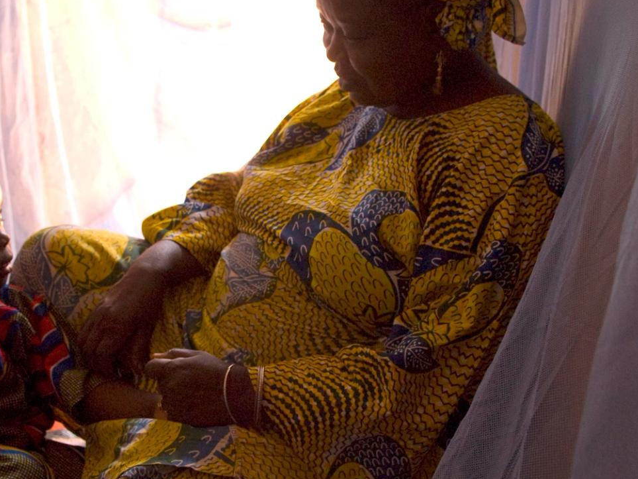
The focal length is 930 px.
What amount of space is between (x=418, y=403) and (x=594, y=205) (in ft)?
1.21

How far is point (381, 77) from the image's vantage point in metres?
1.26

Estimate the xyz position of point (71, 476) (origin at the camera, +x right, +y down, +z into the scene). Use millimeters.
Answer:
(-393, 376, 1451)

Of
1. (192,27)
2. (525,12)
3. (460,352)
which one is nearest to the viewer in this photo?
(460,352)

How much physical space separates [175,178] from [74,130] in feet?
0.92

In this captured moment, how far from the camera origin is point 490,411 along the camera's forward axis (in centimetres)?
97

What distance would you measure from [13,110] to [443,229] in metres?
1.30

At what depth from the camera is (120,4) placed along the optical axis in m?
2.19

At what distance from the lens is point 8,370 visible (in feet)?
4.62

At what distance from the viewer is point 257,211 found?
55.9 inches

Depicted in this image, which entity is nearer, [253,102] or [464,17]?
[464,17]

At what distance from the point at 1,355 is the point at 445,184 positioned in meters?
0.71

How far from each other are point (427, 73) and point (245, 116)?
3.64ft

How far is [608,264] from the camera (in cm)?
87

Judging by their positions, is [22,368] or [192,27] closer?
[22,368]

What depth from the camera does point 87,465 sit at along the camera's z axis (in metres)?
1.41

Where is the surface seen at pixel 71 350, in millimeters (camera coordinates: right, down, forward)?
(-397, 178, 1470)

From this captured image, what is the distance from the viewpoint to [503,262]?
113 cm

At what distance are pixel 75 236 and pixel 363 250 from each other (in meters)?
0.56

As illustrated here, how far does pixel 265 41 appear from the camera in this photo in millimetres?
2284

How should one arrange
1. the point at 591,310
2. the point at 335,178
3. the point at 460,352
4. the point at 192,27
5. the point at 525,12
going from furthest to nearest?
the point at 192,27 → the point at 525,12 → the point at 335,178 → the point at 460,352 → the point at 591,310

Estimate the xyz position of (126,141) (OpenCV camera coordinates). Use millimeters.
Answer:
(-472, -240, 2271)
